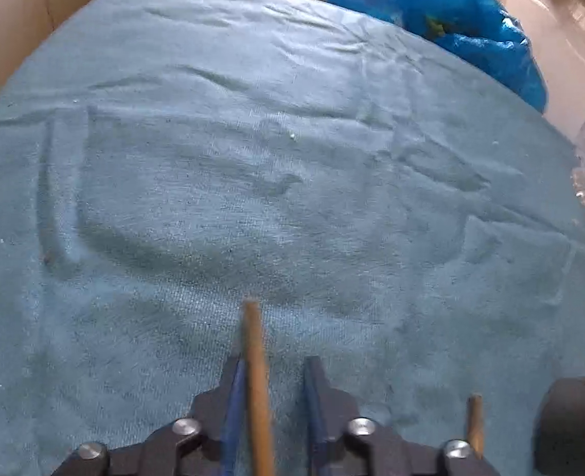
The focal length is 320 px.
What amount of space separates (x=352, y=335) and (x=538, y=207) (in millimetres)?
224

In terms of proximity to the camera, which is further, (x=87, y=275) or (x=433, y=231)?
(x=433, y=231)

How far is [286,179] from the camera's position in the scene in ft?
0.54

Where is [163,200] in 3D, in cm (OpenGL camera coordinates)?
(-6.2, 1.9, -14.3)

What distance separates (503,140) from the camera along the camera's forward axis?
0.24 meters

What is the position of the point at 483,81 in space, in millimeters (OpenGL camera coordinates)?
(225, 193, -291)

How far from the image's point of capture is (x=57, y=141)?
5.67 inches

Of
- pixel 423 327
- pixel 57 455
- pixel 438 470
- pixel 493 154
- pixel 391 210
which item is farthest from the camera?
pixel 493 154

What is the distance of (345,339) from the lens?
5.33 inches

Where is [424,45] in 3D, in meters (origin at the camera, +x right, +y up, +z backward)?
(0.147, 0.220, -0.284)

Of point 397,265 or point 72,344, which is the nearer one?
point 72,344

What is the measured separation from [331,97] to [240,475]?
222 mm

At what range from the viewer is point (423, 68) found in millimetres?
255

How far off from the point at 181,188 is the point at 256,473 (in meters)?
0.14

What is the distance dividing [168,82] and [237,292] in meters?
0.15

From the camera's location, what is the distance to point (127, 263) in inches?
5.01

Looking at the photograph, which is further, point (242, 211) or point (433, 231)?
point (433, 231)

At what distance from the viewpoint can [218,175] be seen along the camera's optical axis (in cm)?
15.5

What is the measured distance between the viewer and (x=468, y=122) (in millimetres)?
235

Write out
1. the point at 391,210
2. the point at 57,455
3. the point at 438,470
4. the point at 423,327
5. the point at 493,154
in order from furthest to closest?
the point at 493,154 → the point at 391,210 → the point at 423,327 → the point at 57,455 → the point at 438,470

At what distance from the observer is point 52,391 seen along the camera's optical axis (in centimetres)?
9.5

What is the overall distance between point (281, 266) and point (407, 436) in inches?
4.03
